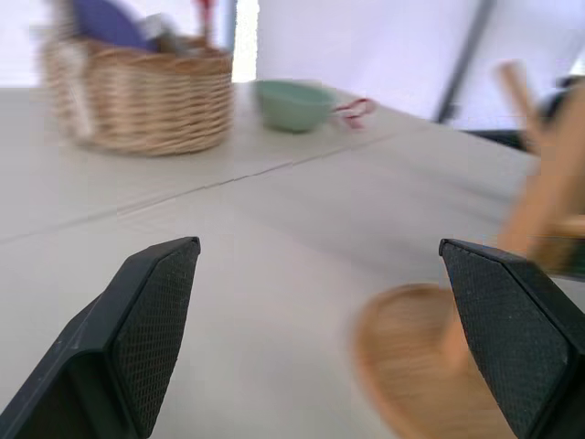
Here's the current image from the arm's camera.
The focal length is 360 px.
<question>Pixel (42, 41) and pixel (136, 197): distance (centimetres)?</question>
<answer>19.1</answer>
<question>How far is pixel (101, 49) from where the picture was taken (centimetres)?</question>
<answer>32.6</answer>
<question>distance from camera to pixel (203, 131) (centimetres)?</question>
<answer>40.6</answer>
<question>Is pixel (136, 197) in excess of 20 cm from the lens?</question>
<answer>yes</answer>
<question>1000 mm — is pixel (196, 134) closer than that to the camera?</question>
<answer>yes</answer>
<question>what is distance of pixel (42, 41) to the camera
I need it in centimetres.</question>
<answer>34.7</answer>
